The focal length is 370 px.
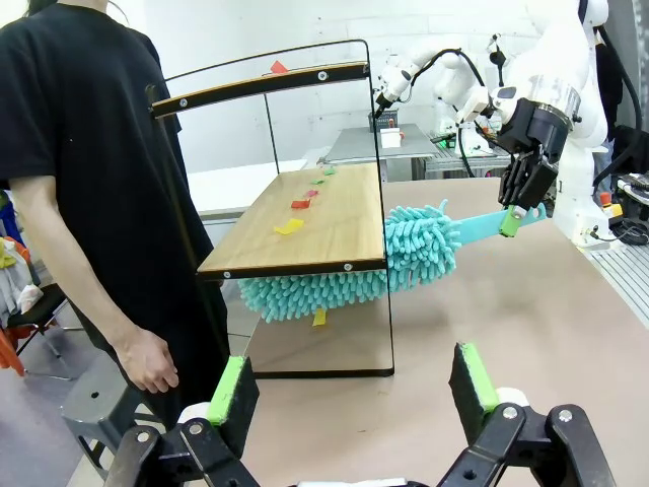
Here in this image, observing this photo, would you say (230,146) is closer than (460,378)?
No

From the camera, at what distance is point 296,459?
0.33 meters

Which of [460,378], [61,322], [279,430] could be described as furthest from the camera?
[61,322]

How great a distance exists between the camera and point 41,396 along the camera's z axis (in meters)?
1.46

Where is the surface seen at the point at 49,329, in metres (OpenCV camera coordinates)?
(-1.933, 0.558, 2.012)

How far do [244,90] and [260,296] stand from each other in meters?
0.25

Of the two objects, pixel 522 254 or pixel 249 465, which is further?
pixel 522 254

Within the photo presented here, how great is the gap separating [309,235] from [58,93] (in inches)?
16.10

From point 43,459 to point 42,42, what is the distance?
1.70 metres

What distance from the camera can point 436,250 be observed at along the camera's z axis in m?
0.43

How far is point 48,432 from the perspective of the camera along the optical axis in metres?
1.24

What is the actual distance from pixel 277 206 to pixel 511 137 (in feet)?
1.12

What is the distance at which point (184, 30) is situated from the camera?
2173 millimetres

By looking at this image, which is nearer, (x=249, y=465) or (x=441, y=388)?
(x=249, y=465)

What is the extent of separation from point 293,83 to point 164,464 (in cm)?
28.2

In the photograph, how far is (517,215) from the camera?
0.42m

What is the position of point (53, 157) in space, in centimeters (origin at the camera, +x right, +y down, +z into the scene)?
(-37.4, -12.6, 39.6)

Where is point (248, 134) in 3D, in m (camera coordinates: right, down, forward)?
(-0.664, -0.995, 3.038)

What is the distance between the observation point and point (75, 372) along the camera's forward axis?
165.9cm

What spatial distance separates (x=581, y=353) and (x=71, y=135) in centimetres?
75.3

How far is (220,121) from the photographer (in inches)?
102.39

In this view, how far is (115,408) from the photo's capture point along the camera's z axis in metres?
0.94

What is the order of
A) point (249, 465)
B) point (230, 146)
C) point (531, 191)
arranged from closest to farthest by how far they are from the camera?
point (249, 465) < point (531, 191) < point (230, 146)
